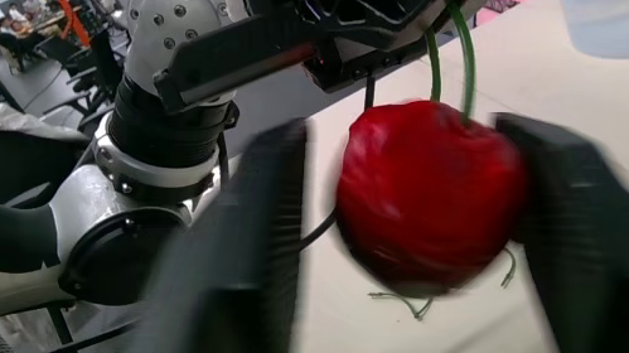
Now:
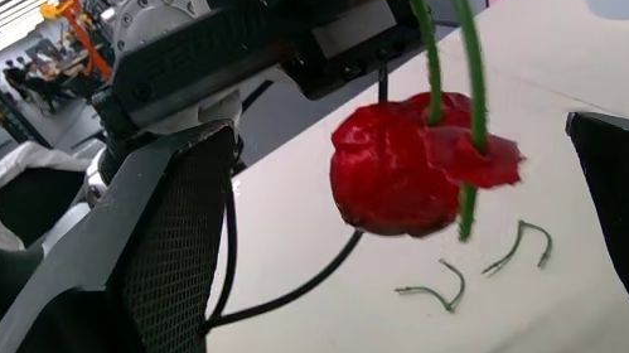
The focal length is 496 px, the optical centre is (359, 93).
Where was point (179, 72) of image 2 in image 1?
moved
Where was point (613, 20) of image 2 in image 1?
[592, 56]
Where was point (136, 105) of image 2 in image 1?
moved
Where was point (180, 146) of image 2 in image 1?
on the gripper
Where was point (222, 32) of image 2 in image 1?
moved
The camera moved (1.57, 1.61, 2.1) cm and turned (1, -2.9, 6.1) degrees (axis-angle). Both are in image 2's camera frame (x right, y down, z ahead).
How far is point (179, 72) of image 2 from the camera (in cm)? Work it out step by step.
Match in image 1: it moved, so can't triangulate
Depth ≈ 10.8 cm
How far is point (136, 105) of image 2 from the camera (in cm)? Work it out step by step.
Match in image 1: it moved, so can't triangulate
Depth ≈ 10.9 cm
